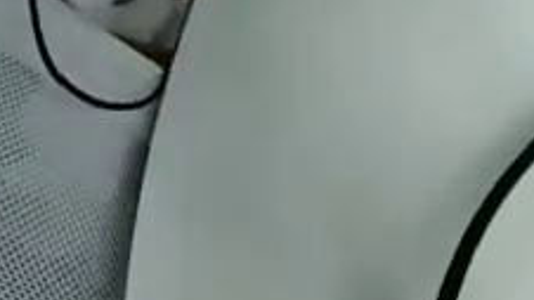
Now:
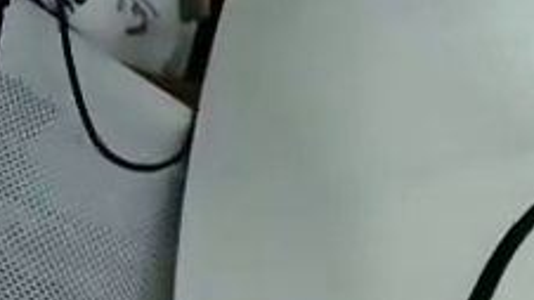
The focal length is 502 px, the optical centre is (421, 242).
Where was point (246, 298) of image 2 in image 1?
[205, 257]
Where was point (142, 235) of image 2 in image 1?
[108, 194]
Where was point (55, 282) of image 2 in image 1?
[14, 241]
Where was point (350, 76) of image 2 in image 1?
[328, 31]
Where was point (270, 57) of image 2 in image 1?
[248, 15]
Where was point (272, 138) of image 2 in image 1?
[244, 93]
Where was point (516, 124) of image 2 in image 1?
[500, 77]
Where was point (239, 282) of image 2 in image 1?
[199, 240]
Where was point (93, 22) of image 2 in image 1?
out of view
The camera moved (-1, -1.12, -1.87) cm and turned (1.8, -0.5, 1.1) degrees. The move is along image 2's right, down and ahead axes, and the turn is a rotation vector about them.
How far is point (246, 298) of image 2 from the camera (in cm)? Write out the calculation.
Match in image 1: (205, 257)
Lens distortion: too large to triangulate
Depth by eye ≈ 21.9 cm
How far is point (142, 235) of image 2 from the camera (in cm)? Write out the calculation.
Match in image 1: (108, 194)
Lens distortion: too large to triangulate
Depth by eye ≈ 25.7 cm
